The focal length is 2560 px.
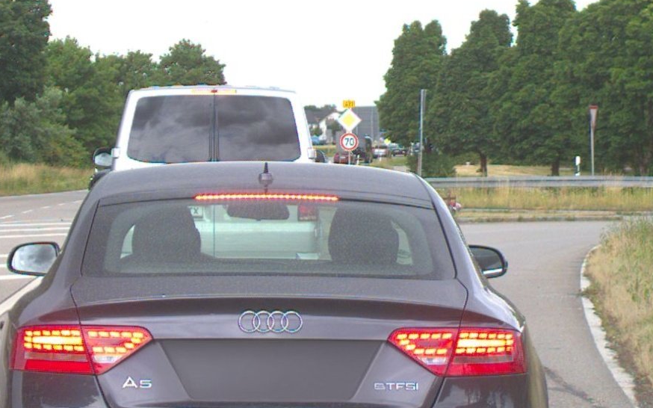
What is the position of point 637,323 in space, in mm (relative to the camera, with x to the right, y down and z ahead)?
(2476, 942, 20457)

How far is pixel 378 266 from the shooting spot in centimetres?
776

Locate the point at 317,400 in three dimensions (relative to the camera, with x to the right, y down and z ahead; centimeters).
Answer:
(-2, 58, 757)

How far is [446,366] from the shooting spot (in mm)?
7521

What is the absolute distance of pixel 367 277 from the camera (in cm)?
780

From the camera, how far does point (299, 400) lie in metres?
7.55

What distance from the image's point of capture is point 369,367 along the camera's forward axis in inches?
296

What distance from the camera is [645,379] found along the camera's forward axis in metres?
16.3

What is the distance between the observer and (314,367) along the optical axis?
7496mm

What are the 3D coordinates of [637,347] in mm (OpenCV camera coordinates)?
(2241, 1027, 18491)

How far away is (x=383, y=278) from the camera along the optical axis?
7.99 m

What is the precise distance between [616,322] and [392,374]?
13539mm

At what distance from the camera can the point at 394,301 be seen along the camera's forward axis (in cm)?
758
